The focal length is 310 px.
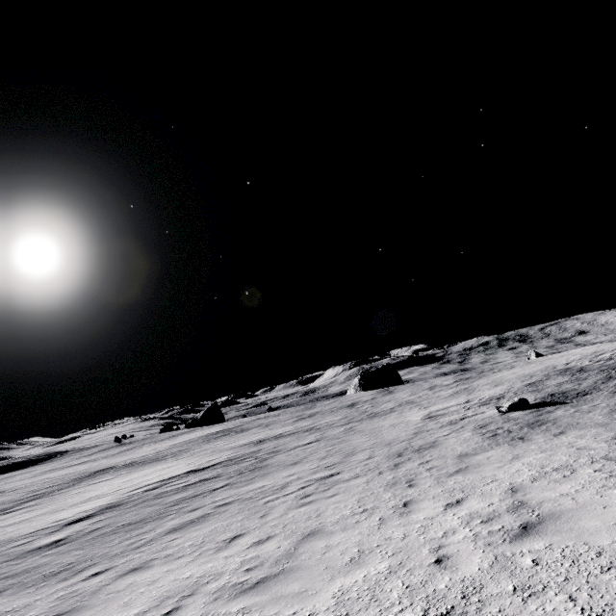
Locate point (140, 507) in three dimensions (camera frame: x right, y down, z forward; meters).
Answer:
(-7.42, 8.82, 13.61)

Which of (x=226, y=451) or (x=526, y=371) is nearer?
(x=226, y=451)

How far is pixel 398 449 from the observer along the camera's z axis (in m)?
12.9

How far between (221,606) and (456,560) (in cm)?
341

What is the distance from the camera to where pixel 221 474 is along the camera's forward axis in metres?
17.2

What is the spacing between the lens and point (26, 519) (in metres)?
18.1

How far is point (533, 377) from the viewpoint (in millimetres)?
27266

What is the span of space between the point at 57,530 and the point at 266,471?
29.3ft

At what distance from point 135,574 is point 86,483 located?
29404 millimetres

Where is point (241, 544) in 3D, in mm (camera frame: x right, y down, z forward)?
(-1486, 5247, 6840)

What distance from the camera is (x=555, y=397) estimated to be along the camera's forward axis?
53.7 feet

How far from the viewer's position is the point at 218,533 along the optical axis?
7953mm

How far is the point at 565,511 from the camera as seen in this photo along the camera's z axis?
178 inches

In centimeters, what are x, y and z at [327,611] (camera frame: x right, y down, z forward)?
(24, 369, 374)

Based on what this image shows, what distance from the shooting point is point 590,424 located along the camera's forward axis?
9.56 meters

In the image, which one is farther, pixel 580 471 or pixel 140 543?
pixel 140 543

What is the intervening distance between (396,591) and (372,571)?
0.74 meters

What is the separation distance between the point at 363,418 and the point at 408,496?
2163cm

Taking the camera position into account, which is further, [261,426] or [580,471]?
[261,426]

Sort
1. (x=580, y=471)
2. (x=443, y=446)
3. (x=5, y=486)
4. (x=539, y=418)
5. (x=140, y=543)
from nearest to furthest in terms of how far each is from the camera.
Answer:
(x=580, y=471) < (x=140, y=543) < (x=443, y=446) < (x=539, y=418) < (x=5, y=486)

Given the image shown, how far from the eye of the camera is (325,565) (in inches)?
195

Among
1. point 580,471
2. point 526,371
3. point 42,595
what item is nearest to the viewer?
point 580,471

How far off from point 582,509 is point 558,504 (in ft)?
1.33
